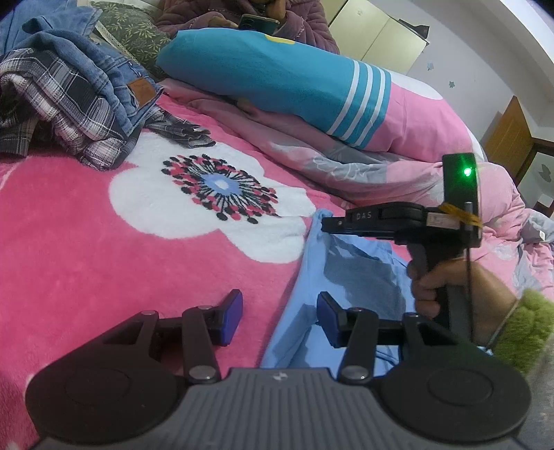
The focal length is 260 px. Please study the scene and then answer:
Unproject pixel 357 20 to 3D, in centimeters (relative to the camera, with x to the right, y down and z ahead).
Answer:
(58.8, -162.2, 136.7)

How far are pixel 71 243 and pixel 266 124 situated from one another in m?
0.390

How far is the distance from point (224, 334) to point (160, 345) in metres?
0.027

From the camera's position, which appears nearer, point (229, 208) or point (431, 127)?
point (229, 208)

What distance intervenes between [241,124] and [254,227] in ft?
0.885

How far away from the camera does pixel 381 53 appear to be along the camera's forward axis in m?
1.476

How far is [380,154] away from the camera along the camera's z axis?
43.1cm

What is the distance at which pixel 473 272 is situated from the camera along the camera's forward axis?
170 millimetres

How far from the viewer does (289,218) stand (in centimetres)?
28.5

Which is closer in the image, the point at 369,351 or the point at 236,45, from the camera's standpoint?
the point at 369,351

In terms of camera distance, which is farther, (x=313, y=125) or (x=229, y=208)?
(x=313, y=125)

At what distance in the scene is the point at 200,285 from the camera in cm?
14.6

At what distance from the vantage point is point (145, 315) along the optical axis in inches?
3.60

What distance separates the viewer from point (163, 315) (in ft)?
0.378

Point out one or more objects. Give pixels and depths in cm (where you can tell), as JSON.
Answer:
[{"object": "pink flowered blanket", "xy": [86, 249], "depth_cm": 11.5}, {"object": "light blue garment", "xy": [350, 273], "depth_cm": 24.9}, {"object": "plaid shirt", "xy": [58, 103]}, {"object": "phone", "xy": [258, 23], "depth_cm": 37.7}]

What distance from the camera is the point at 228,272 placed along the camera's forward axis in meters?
0.170

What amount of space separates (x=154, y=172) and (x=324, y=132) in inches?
12.05

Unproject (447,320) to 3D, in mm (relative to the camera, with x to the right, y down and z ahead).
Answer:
(147, 73, 182)
